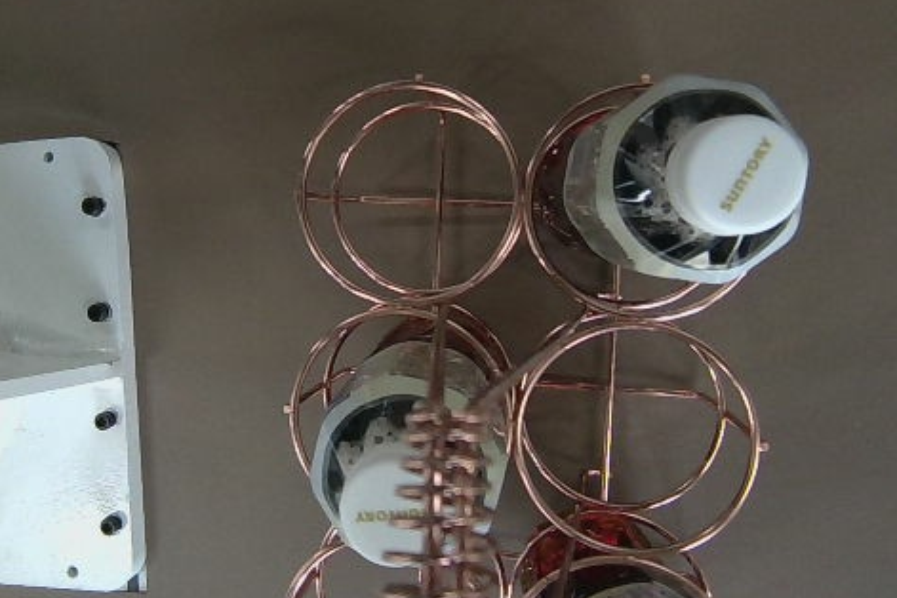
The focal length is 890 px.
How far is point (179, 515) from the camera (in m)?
0.499
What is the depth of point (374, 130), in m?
0.461
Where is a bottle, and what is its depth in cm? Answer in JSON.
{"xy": [682, 181], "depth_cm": 26.0}
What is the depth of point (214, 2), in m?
0.480
